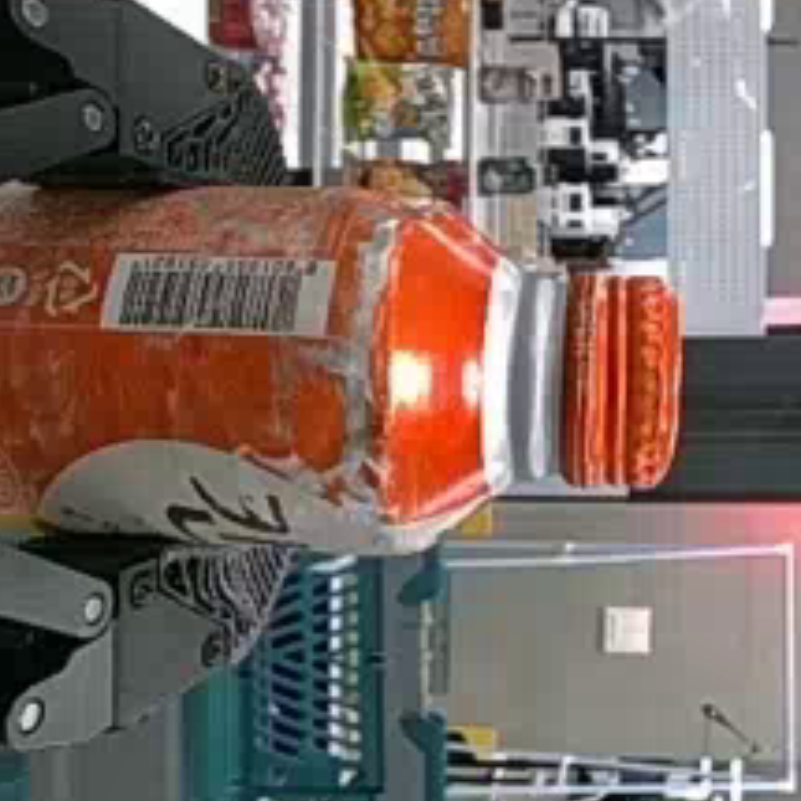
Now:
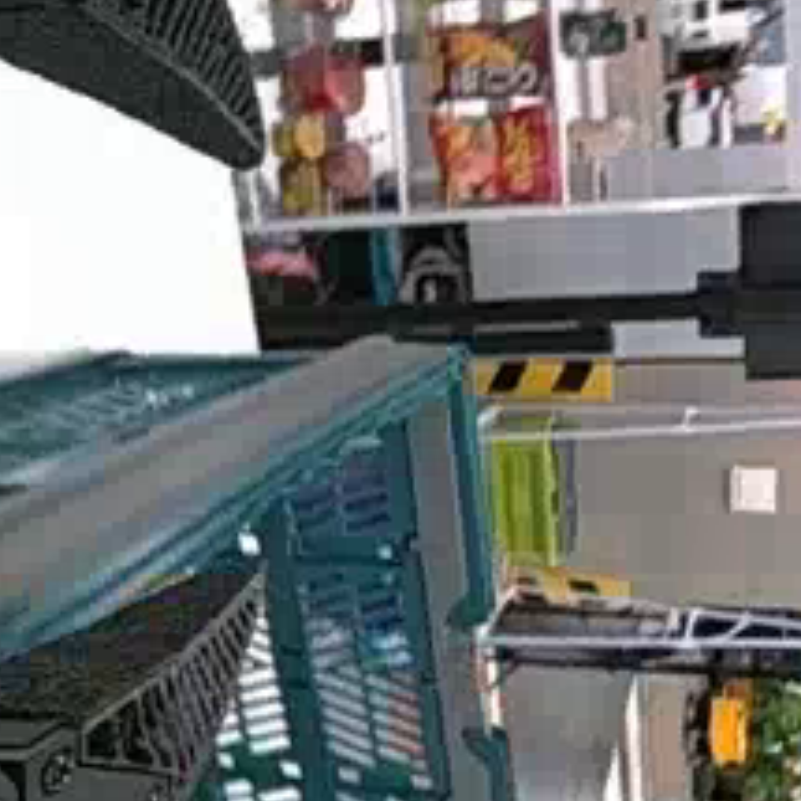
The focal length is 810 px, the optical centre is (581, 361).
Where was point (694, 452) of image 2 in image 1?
[570, 591]
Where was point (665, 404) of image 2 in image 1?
[543, 539]
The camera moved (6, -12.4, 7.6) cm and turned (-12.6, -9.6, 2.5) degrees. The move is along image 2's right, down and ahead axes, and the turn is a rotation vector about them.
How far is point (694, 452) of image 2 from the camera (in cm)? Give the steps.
Match in image 1: (570, 591)
Lens distortion: small
Without the rotation = (570, 591) rotated by (12.6, 9.6, -2.5) degrees = (711, 406)
Parallax in y = 406 - 452 = -46 px
Pixels from centre = 406 - 361 = 45 px
Depth = (focal length * move down - pixels from centre * move ahead) / parallax = (810 * (-12.4) - 45 * 7.6) / (-46) = (-10044 - 342) / (-46) = -10386 / (-46) = 225.8 cm
